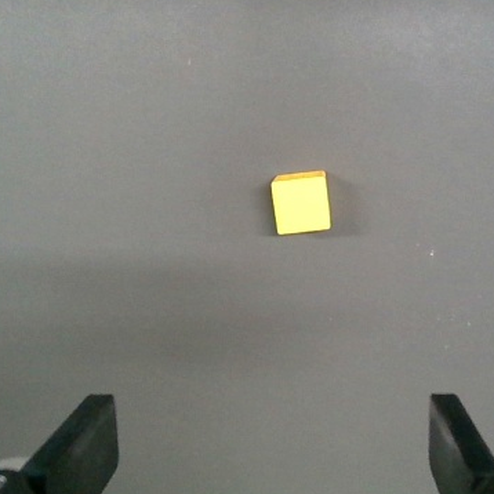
Prompt: will need to grip the yellow block, how wide is it
a. 0.031 m
b. 0.054 m
Response: b. 0.054 m

Prompt: Please report the distance between the lens and the yellow block.
a. 0.498 m
b. 1.538 m
c. 0.875 m
Response: a. 0.498 m

